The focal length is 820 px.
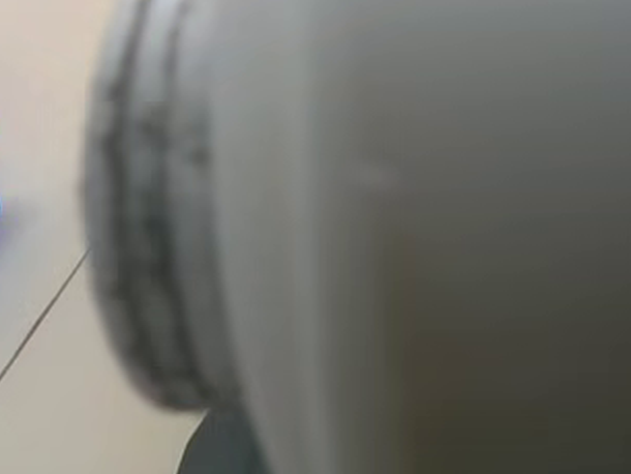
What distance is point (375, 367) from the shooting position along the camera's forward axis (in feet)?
0.22

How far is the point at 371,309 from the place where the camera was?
0.07m

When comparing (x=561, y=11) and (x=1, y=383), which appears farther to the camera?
(x=1, y=383)

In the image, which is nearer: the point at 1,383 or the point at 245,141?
the point at 245,141

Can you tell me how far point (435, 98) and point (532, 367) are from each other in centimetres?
2.3

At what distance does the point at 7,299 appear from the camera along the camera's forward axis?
0.40 m

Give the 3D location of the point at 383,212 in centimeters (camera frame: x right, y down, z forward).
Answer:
(0.6, -0.2, 6.6)

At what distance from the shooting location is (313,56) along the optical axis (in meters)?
0.07

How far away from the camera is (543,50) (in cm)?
6.4

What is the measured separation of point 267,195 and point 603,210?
0.03m

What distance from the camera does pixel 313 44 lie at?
2.64 inches

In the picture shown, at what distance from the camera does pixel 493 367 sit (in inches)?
2.59

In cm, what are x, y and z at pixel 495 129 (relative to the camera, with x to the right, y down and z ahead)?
(1.4, -0.9, 6.4)

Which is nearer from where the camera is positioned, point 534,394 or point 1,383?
point 534,394

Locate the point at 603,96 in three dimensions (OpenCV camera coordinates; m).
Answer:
(0.023, -0.011, 0.063)

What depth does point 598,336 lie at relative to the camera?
6.4cm

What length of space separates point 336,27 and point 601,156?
0.94 inches

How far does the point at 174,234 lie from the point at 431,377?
25 mm

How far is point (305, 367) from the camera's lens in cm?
7.0

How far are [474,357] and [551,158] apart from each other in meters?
0.02

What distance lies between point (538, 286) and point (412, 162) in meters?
0.01
